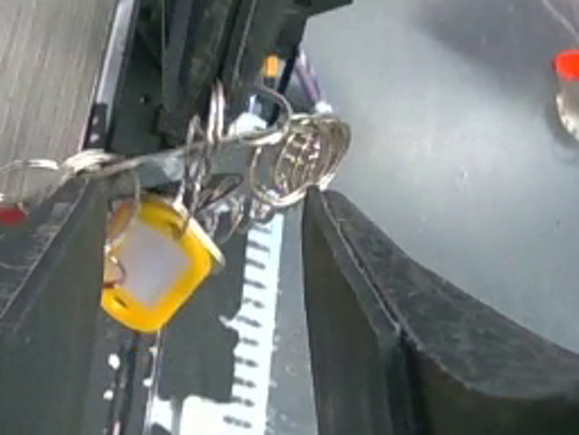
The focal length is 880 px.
depth of pixel <453, 199>: 24.7 inches
range to pixel <84, 28>: 19.2 inches
pixel <354, 222> depth (from camera): 4.9 inches
depth reading for pixel <530, 109>: 28.1 inches
distant one of pixel <52, 152>, pixel <251, 89>: pixel <52, 152>
